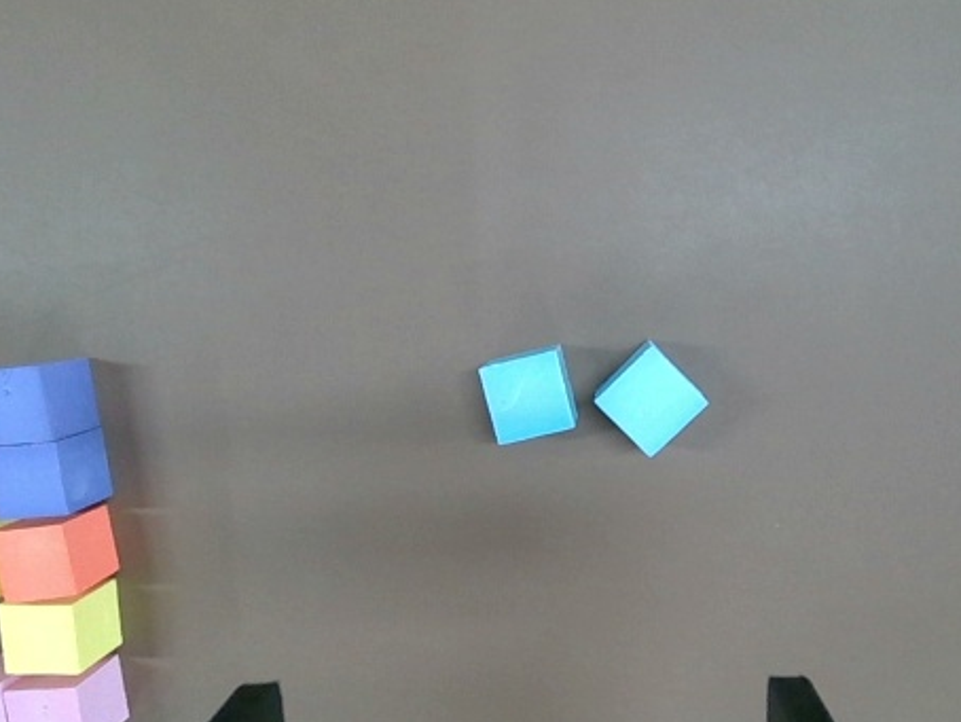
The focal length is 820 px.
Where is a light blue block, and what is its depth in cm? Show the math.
Location: (648, 396)
Endpoints: (620, 368), (681, 429)
Size in pixels = √((681 - 620)² + (429 - 368)²) = 86 px
Real size ≈ 6.4 cm
Distance = focal length · real size / size in pixels = 820 · 6.4 / 86 = 61.0 cm
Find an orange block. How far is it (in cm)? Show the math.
Location: (47, 560)
Endpoints: (48, 519), (64, 598)
Size in pixels = √((64 - 48)² + (598 - 519)²) = 81 px
Real size ≈ 6.7 cm
Distance = focal length · real size / size in pixels = 820 · 6.7 / 81 = 67.8 cm
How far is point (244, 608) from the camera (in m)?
0.710
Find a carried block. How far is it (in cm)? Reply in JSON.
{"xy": [56, 714], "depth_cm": 66.3}
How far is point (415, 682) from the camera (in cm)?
71.1
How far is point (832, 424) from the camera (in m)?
0.655
